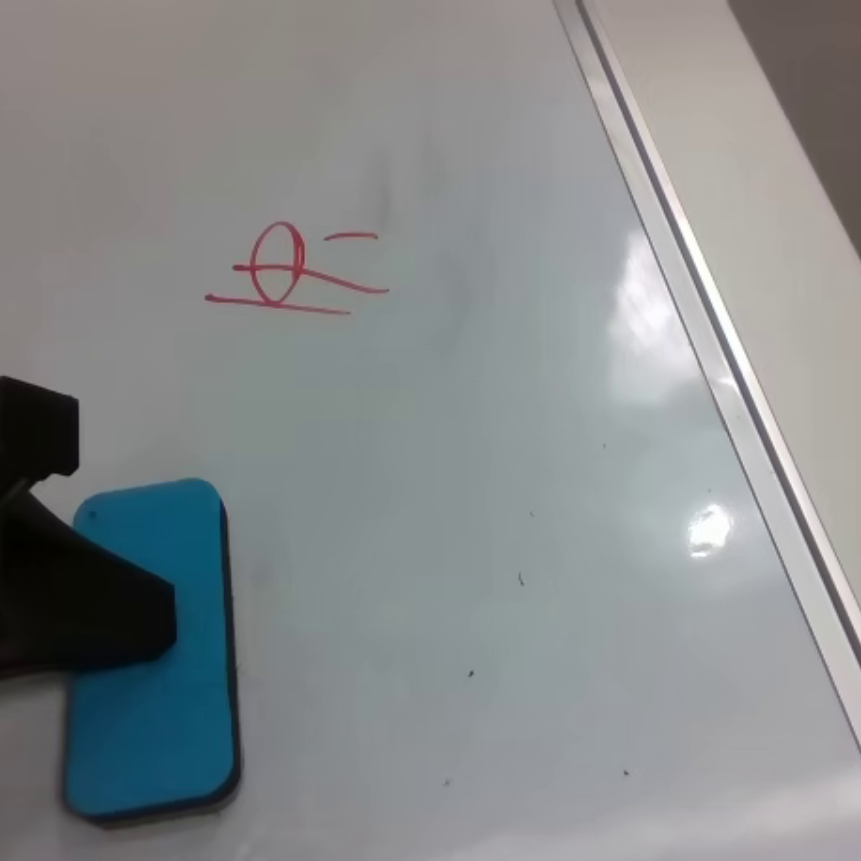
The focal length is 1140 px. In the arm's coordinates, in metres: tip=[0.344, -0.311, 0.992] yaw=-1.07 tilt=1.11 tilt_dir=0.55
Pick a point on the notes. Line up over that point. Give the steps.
Notes: at (294, 273)
Where the gripper would land: below the picture
Offset right in the picture: about -0.063 m
Offset up in the picture: about 0.320 m
Picture right, in the arm's axes = (cos(yaw), sin(yaw)) = (cos(-1.07), sin(-1.07)) = (0.480, -0.877)
Picture up, in the arm's axes = (-sin(yaw), cos(yaw)) = (0.877, 0.480)
Move = offset right * picture right + offset up * picture up = -0.063 * (0.480, -0.877) + 0.320 * (0.877, 0.480) = (0.250, 0.209) m
Target = tip + move = (0.344, -0.311) + (0.250, 0.209) = (0.594, -0.102) m
Length of the move = sqrt(0.250^2 + 0.209^2) = 0.326 m
Lined up already (within 0.02 m)? 0.326 >= 0.02, so no
